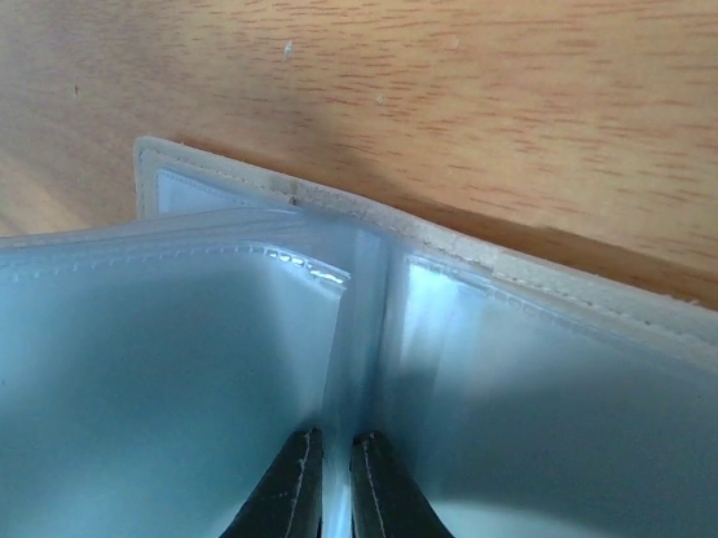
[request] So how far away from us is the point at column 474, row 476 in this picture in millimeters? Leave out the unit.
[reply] 80
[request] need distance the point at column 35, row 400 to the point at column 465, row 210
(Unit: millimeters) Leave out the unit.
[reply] 65
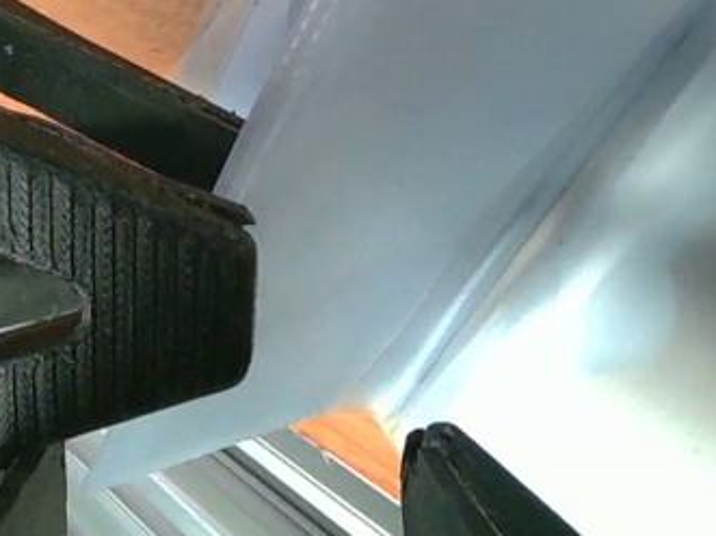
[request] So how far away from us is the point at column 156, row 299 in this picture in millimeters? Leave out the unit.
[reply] 74
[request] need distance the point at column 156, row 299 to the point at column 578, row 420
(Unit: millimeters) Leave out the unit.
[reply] 91
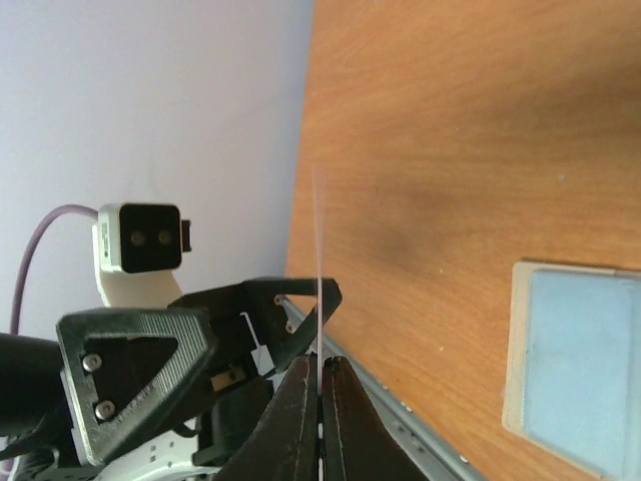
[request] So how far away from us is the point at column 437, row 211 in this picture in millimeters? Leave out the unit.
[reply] 321
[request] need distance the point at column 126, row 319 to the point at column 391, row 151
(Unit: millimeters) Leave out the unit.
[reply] 295
